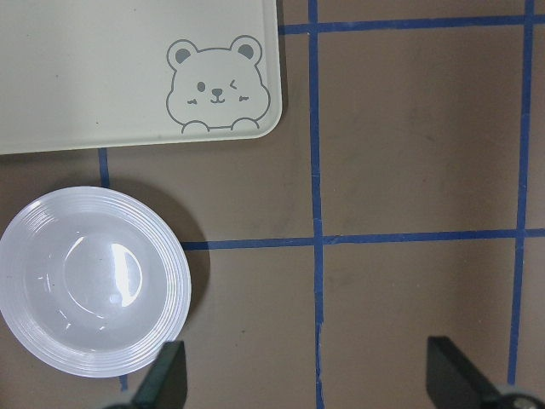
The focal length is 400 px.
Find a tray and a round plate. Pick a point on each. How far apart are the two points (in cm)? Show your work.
Tray: at (99, 72), depth ≈ 43.9 cm
Round plate: at (95, 281), depth ≈ 47.4 cm
Difference in the image plane ≈ 23.9 cm
Depth difference = 47.4 − 43.9 = 3.5 cm
Total distance = √(difference in the image plane² + depth difference²) = √(23.9² + 3.5²) = 24.2 cm
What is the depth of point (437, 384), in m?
0.137
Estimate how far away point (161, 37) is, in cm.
43.3
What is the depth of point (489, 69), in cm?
43.6
